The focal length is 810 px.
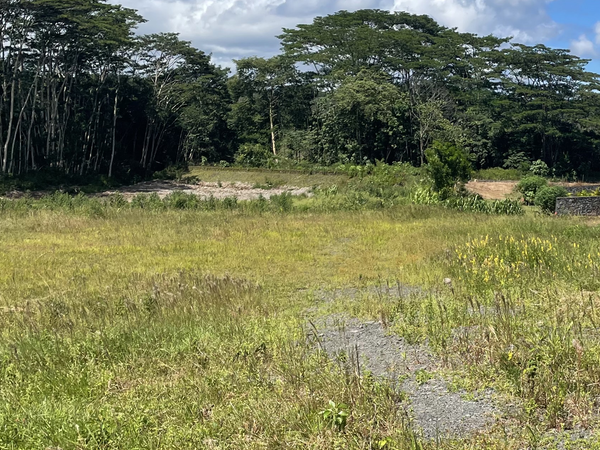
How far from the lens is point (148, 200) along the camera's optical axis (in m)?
33.7

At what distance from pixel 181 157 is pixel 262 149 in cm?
493

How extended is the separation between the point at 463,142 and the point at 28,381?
4407 centimetres

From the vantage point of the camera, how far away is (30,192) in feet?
129

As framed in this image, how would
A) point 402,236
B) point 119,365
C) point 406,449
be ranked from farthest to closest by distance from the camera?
point 402,236
point 119,365
point 406,449

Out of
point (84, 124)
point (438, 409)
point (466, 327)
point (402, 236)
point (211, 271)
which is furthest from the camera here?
point (84, 124)

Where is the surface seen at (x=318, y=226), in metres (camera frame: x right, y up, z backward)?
(0.64, -0.06, -24.87)

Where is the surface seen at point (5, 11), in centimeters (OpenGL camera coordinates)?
(-1201, 879, -3817)

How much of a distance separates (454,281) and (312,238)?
28.5 ft

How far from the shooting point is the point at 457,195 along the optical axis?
3254 centimetres

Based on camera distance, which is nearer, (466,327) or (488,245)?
(466,327)

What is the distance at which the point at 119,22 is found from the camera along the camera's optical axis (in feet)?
141

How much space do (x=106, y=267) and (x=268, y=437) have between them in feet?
38.2

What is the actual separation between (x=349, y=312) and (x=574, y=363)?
4.50 meters

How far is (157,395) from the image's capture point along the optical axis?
7606 millimetres

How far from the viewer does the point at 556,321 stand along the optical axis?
394 inches

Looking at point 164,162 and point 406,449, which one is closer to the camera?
point 406,449

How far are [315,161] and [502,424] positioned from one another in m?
44.0

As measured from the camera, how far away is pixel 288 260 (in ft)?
59.1

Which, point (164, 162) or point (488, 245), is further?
point (164, 162)

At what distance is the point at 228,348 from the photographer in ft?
30.5

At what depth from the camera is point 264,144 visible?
54542 mm

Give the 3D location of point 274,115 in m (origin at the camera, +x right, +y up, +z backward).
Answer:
(-1.41, 7.23, -56.46)
